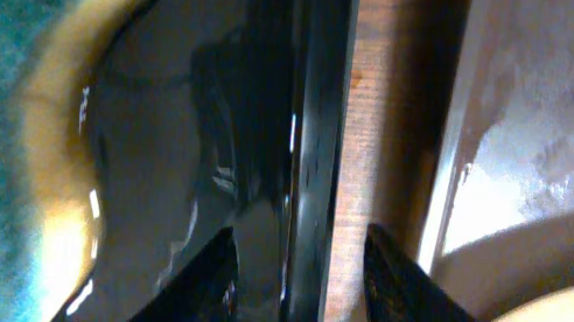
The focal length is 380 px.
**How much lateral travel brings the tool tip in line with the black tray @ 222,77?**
left 2 cm

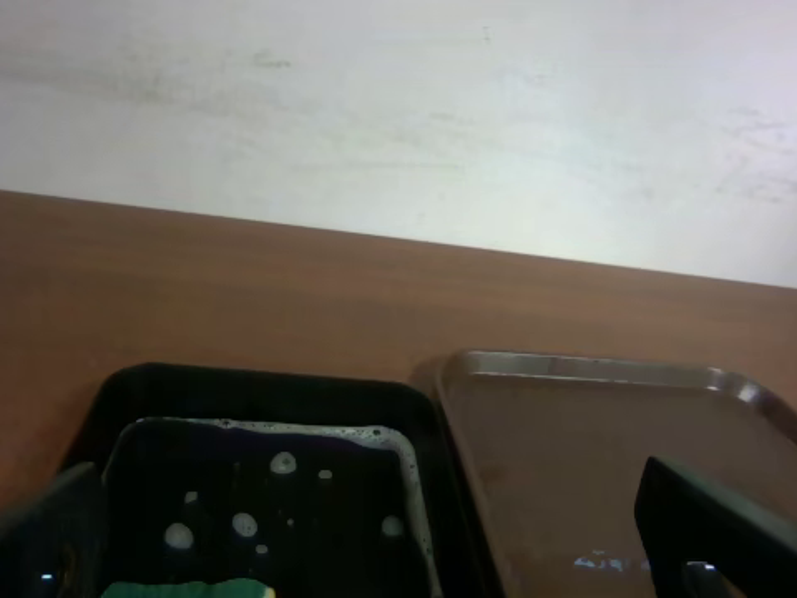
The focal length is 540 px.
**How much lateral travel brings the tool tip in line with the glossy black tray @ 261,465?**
left 7 cm

